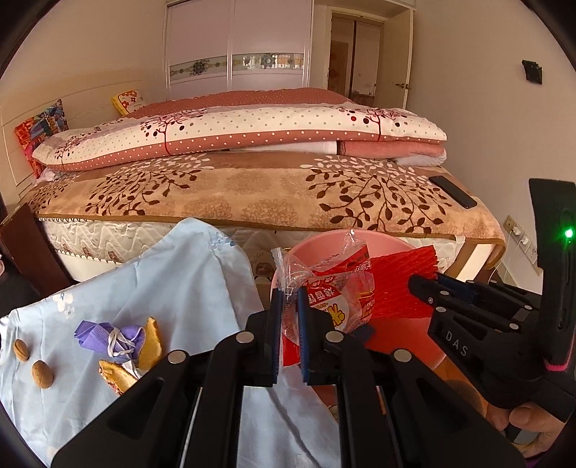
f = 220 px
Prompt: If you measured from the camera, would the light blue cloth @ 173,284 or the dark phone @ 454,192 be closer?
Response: The light blue cloth

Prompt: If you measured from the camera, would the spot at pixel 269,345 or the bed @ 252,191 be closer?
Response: The spot at pixel 269,345

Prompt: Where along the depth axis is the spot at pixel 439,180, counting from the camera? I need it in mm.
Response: 513 millimetres

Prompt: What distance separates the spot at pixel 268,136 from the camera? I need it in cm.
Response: 53.9 centimetres

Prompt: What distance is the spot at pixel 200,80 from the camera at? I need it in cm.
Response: 198.2 centimetres

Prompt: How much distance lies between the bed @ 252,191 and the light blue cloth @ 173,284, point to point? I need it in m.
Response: 0.249 metres

